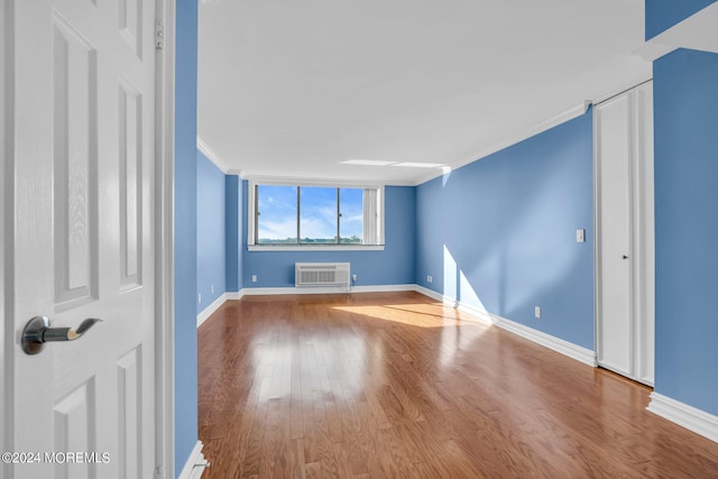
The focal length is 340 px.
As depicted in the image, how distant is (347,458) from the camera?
1.70 m

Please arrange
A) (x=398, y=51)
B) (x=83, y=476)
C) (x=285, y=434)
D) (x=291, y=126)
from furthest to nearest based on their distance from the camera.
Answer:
(x=291, y=126)
(x=398, y=51)
(x=285, y=434)
(x=83, y=476)

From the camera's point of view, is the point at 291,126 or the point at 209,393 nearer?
the point at 209,393

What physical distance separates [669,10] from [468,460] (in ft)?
8.42

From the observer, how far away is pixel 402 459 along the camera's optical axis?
169 centimetres

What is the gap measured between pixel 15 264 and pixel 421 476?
1.70 m

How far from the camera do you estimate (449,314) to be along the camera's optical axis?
16.4ft

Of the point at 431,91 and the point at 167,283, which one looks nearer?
the point at 167,283

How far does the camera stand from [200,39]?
6.93 ft

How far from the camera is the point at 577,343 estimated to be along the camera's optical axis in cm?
321

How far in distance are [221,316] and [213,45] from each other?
3.65 m

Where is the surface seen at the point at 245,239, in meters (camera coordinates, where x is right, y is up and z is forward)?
(-2.19, 0.00, 6.48)

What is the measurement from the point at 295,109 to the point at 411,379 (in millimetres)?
2617

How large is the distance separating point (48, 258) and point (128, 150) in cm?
46

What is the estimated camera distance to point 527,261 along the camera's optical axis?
12.7ft

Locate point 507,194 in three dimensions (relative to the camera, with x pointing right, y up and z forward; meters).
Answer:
(1.87, 0.56, 4.23)

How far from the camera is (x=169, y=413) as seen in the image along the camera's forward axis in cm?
125

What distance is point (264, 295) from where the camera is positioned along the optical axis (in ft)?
21.2

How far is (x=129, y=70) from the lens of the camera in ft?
3.38

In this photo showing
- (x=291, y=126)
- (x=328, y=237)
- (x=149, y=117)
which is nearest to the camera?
(x=149, y=117)

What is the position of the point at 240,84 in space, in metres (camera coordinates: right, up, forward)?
(-0.95, 1.24, 2.71)

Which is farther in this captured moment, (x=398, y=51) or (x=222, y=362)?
(x=222, y=362)

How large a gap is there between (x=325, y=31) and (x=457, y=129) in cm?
221
